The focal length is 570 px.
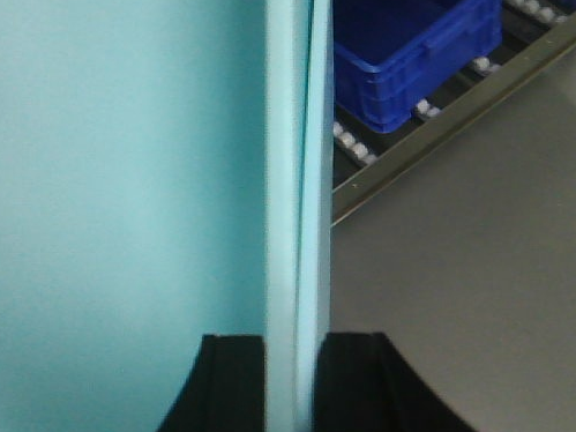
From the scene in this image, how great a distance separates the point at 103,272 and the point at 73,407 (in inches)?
2.00

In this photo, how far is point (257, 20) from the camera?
0.214 meters

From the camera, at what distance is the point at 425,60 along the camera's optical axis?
1.109 metres

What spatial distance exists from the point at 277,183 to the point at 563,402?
1051 mm

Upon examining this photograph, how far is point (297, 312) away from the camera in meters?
0.114

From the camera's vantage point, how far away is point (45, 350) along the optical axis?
221 millimetres

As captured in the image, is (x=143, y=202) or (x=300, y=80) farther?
(x=143, y=202)

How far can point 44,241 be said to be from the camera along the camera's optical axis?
226 millimetres

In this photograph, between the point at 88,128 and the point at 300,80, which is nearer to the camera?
the point at 300,80

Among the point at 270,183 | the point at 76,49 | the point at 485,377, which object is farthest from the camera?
the point at 485,377

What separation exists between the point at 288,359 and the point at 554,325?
107.6cm

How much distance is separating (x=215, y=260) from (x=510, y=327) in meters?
0.967

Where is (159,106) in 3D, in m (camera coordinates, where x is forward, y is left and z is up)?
(0.217, 0.048, 0.041)

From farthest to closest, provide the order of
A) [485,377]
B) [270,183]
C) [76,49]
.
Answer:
[485,377] > [76,49] > [270,183]

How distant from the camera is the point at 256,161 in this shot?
215 mm

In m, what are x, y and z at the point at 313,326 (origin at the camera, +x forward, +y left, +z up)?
(0.112, -0.005, -0.022)

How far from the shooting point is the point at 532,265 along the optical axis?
3.594 feet

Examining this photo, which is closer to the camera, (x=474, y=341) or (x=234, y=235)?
(x=234, y=235)

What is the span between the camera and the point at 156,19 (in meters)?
0.213

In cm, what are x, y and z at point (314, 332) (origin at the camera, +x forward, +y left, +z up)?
(11.1, -0.5, -2.3)

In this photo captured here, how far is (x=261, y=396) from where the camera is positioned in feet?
0.291

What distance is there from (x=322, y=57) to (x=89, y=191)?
12.3cm

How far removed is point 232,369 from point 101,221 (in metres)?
0.147
